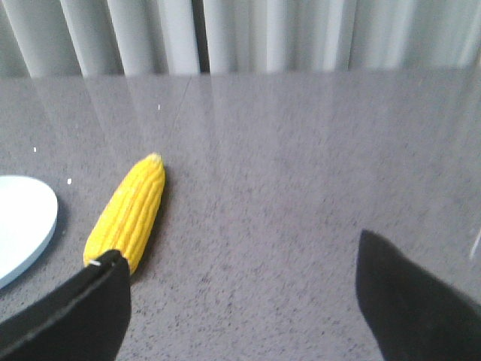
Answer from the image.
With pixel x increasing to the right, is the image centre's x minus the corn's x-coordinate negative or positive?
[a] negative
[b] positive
[b]

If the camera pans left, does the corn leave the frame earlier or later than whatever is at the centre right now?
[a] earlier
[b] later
[b]

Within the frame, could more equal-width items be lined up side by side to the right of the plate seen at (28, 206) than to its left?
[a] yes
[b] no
[a]

